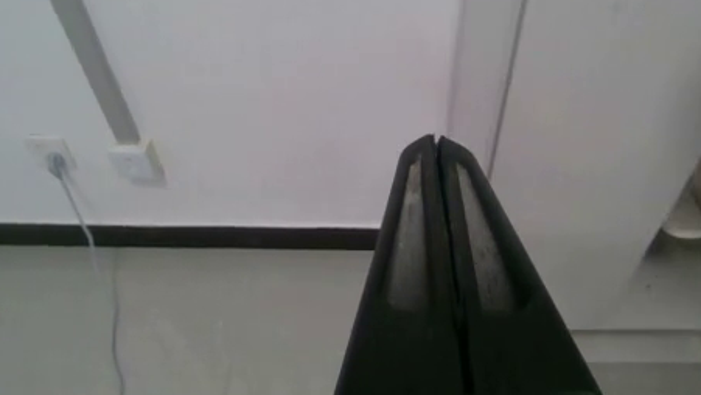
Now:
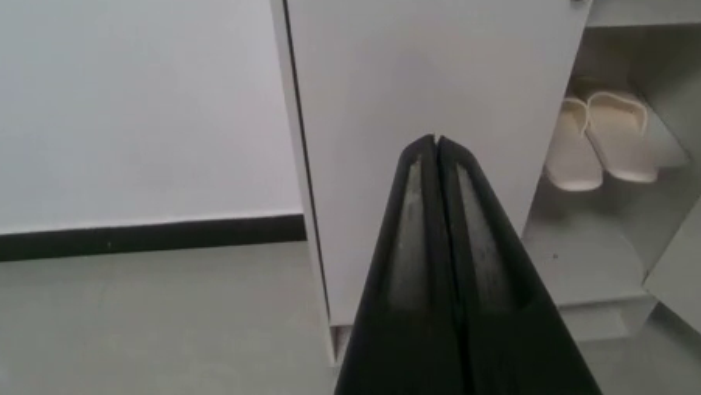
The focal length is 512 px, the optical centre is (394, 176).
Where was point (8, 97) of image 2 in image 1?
[213, 122]
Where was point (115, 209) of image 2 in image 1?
[269, 213]
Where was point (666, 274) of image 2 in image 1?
out of view
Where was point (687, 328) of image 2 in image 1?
out of view
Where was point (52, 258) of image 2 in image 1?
[208, 248]
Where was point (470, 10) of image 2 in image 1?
[639, 111]
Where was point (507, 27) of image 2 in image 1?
[664, 123]
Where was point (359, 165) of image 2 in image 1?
[525, 211]
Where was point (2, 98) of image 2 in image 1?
[208, 122]
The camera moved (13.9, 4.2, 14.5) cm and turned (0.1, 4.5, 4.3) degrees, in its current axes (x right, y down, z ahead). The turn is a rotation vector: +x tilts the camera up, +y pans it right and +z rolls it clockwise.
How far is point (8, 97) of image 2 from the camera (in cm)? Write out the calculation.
In image 1: (213, 122)
Lens distortion: small
Without the rotation = (213, 122) rotated by (-0.1, -4.5, -4.3) degrees = (163, 137)
Shift in x = 163 - 8 = 155 px
Pixels from centre = 163 - 394 = -231 px
Depth = (focal length × move right - pixels from centre × move ahead) / shift = (512 × 13.9 - (-231) × 14.5) / 155 = (7116.8 - (-3349.5)) / 155 = 10466.3 / 155 = 67.5 cm
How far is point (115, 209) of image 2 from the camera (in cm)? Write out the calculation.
In image 1: (269, 213)
Lens distortion: small
Without the rotation = (269, 213) rotated by (-0.1, -4.5, -4.3) degrees = (229, 226)
Shift in x = 229 - 115 = 114 px
Pixels from centre = 229 - 394 = -165 px
Depth = (focal length × move right - pixels from centre × move ahead) / shift = (512 × 13.9 - (-165) × 14.5) / 114 = (7116.8 - (-2392.5)) / 114 = 9509.3 / 114 = 83.4 cm
